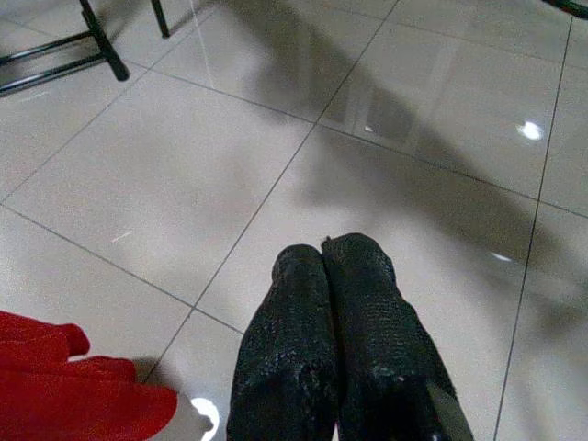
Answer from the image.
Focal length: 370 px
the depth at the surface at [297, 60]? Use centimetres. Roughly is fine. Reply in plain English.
The surface at [297, 60] has a depth from the camera of 104 centimeters.
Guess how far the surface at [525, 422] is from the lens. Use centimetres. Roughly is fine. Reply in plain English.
Along the camera's viewing axis, the surface at [525, 422] is 59 centimeters out.
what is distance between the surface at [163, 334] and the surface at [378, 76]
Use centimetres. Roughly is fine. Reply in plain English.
The distance from the surface at [163, 334] to the surface at [378, 76] is 84 centimeters.
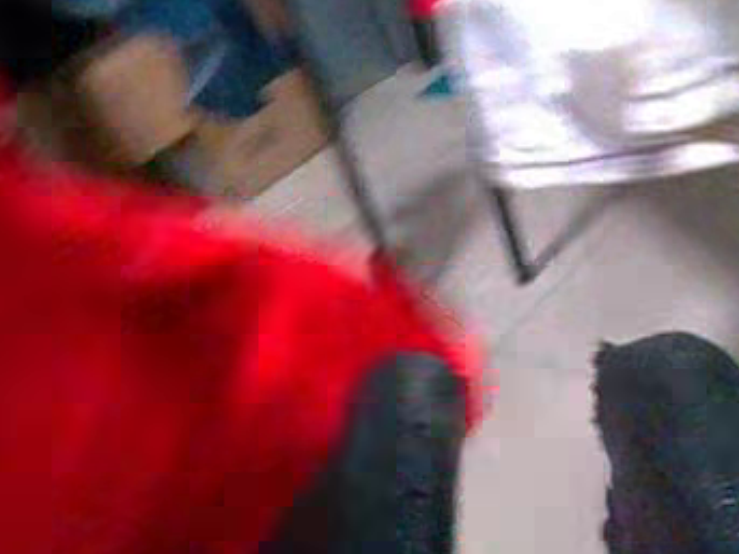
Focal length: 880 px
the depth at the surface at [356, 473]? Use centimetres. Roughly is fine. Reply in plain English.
The surface at [356, 473] has a depth from the camera of 7 centimeters.
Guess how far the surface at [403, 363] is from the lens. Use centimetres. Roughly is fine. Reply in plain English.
Along the camera's viewing axis, the surface at [403, 363] is 9 centimeters out.
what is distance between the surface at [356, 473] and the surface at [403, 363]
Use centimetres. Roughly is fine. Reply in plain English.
The distance from the surface at [356, 473] to the surface at [403, 363] is 2 centimeters.
